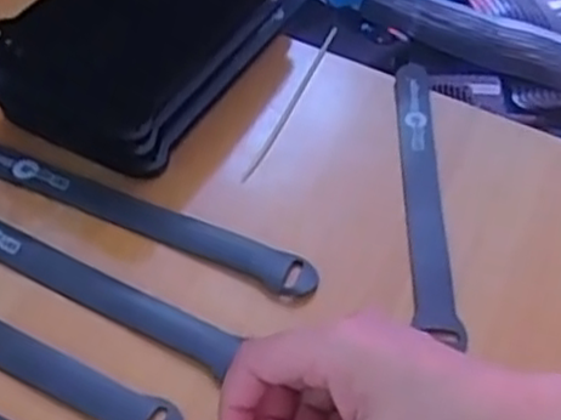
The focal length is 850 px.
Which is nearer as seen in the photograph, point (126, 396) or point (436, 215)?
point (126, 396)

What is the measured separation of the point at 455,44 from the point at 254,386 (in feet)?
1.438

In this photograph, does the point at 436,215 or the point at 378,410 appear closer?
the point at 378,410

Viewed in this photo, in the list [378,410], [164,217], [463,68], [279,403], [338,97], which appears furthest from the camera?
[463,68]

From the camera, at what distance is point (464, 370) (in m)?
0.319

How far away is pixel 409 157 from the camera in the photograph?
1.577ft

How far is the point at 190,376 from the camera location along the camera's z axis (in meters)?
0.374

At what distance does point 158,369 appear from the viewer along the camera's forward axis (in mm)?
374

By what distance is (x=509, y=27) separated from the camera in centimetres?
71.2

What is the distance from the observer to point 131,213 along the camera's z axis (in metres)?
0.436

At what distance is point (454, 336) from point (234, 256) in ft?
0.369

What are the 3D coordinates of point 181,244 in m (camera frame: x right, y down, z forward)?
(-0.049, 0.017, 0.424)

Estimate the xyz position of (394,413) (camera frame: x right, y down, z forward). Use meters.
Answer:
(0.041, 0.074, 0.307)

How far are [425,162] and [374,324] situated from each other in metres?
0.169

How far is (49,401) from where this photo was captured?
36.1cm

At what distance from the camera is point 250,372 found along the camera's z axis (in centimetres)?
32.8

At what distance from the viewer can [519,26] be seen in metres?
0.715

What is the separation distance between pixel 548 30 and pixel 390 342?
1.579 feet

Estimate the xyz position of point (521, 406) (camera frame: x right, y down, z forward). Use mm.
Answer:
(88, 72, 309)

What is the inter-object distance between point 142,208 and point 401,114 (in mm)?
168

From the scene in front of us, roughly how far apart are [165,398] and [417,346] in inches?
4.47

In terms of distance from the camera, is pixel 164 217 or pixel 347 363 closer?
pixel 347 363

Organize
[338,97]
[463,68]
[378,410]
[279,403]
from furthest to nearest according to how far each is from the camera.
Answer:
[463,68] > [338,97] > [279,403] > [378,410]
